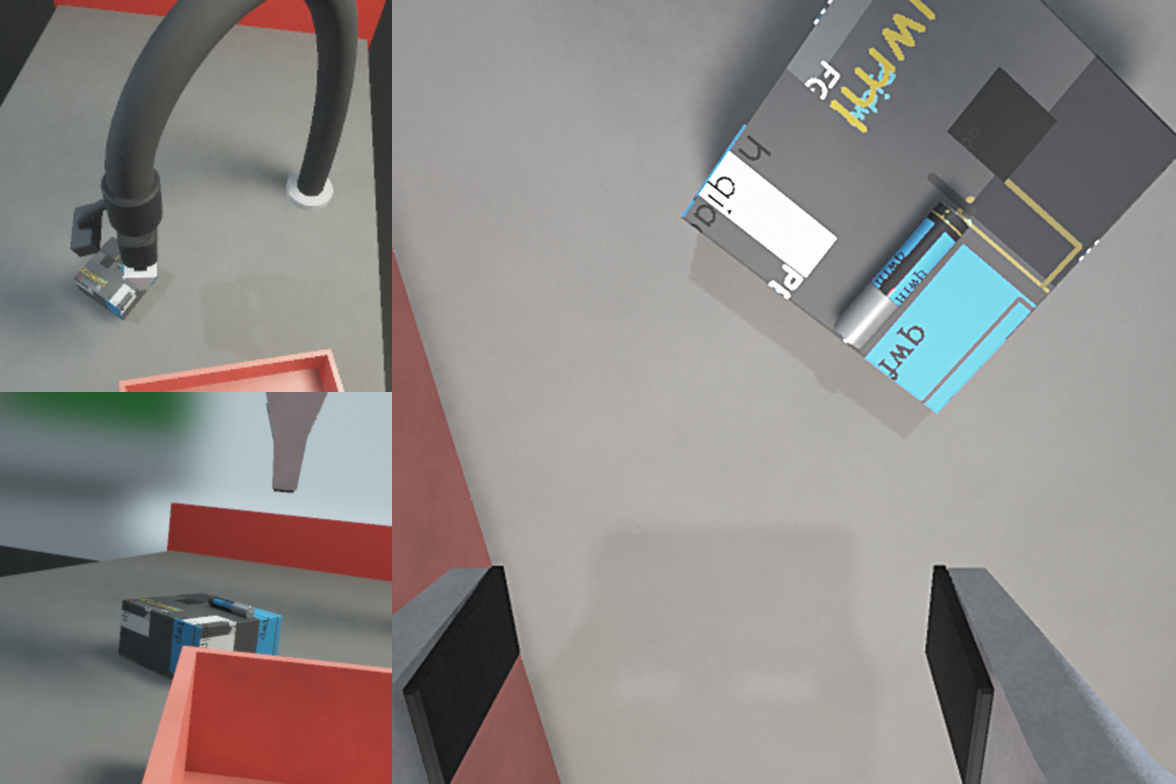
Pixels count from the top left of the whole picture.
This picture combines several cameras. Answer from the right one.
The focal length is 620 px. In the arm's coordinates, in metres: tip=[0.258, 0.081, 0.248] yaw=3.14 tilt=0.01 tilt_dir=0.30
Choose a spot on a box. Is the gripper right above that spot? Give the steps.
Box: pixel (919, 143)
Where the gripper would land: (765, 333)
Offset right in the picture ≈ 0.045 m
Offset up in the picture ≈ 0.066 m
Picture right, in the arm's axes = (cos(yaw), sin(yaw)) = (cos(3.14), sin(3.14)) = (-1.000, 0.002)
Picture up, in the arm's axes = (-sin(yaw), cos(yaw)) = (-0.002, -1.000)
Move = offset right × picture right + offset up × picture up = 0.045 × (-1.000, 0.002) + 0.066 × (-0.002, -1.000) = (-0.045, -0.066) m
New position = tip + move = (0.258, 0.081) + (-0.045, -0.066) = (0.213, 0.015) m
Distance to move = √((-0.045)² + (-0.066)²) = 0.080 m
Lined up (within 0.02 m)? 0.080 ≥ 0.02, so no
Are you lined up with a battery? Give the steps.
Battery: pixel (900, 275)
Where the gripper would land: (765, 333)
Offset right in the picture ≈ 0.040 m
Offset up in the picture ≈ 0.033 m
Picture right, in the arm's axes = (cos(yaw), sin(yaw)) = (cos(3.14), sin(3.14)) = (-1.000, 0.002)
Picture up, in the arm's axes = (-sin(yaw), cos(yaw)) = (-0.002, -1.000)
Move = offset right × picture right + offset up × picture up = 0.040 × (-1.000, 0.002) + 0.033 × (-0.002, -1.000) = (-0.040, -0.033) m
New position = tip + move = (0.258, 0.081) + (-0.040, -0.033) = (0.218, 0.048) m
Distance to move = √((-0.040)² + (-0.033)²) = 0.052 m
Lined up (within 0.02 m)? 0.052 ≥ 0.02, so no
